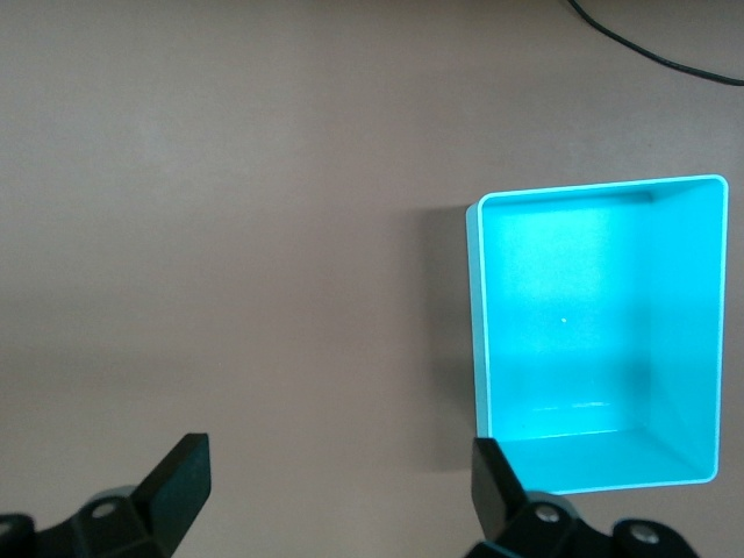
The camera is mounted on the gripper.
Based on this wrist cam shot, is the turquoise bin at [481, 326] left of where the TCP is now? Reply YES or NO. NO
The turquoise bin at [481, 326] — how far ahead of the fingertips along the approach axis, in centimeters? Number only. 29.6
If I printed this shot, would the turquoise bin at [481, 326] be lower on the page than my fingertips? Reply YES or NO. NO
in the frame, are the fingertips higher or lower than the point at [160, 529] higher
